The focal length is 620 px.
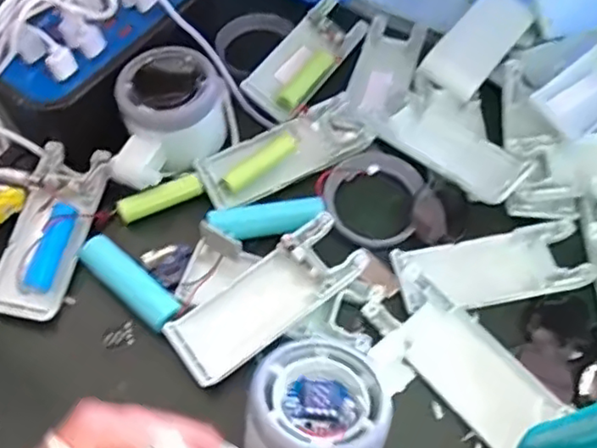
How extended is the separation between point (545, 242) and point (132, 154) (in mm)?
238

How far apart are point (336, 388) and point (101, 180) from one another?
18.9 cm

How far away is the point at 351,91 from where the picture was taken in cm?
41.3

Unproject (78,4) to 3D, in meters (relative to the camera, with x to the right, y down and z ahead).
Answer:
(-0.123, -0.123, 0.349)

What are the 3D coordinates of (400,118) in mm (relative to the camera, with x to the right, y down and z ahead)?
(63, -65, 386)

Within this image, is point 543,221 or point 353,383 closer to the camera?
point 353,383

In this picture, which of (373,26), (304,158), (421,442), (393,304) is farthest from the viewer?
(373,26)

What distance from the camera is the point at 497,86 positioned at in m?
0.398

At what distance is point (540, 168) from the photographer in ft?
1.191

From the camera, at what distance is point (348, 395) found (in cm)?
26.3

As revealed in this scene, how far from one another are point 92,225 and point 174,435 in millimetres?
171

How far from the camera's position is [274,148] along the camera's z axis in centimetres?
37.6

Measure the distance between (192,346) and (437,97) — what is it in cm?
22.4

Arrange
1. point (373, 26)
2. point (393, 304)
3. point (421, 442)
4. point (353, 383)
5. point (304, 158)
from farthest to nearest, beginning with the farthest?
point (373, 26)
point (304, 158)
point (393, 304)
point (421, 442)
point (353, 383)

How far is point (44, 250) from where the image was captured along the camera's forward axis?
34.1cm

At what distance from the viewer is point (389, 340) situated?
0.998ft

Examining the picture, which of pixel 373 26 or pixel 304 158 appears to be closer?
pixel 304 158

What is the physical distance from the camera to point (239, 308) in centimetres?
32.6

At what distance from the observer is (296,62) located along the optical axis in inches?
16.49

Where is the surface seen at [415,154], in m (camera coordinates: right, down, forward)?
(0.070, -0.042, 0.374)

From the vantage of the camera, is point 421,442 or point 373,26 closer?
point 421,442

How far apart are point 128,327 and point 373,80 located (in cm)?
22.5

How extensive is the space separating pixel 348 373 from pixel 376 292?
2.80 inches
